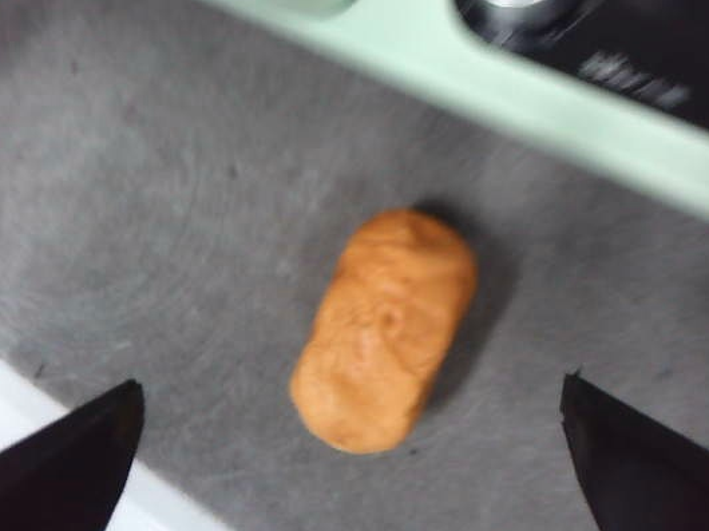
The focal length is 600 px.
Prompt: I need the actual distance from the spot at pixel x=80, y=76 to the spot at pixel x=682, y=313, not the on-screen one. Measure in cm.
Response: approximately 30.0 centimetres

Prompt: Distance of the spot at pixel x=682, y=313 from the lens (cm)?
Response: approximately 22.5 centimetres

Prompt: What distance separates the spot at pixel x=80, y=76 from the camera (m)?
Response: approximately 0.311 metres

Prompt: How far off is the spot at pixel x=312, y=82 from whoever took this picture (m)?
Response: approximately 0.274 metres

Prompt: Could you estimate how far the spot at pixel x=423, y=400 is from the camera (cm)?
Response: approximately 21.5 centimetres

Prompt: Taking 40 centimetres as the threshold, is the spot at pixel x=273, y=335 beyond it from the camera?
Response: no

